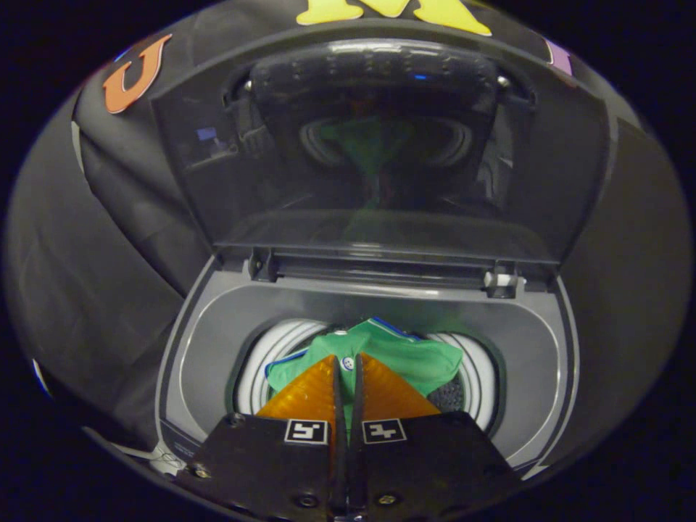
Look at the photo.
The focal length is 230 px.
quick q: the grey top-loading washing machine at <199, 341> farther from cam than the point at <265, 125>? Yes.
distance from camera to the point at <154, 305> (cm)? About 67.4 cm.
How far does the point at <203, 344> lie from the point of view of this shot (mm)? About 164 mm.
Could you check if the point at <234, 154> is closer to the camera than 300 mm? Yes.
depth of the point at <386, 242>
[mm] About 199 mm.
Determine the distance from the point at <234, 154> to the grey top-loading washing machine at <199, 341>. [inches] About 7.1 in.
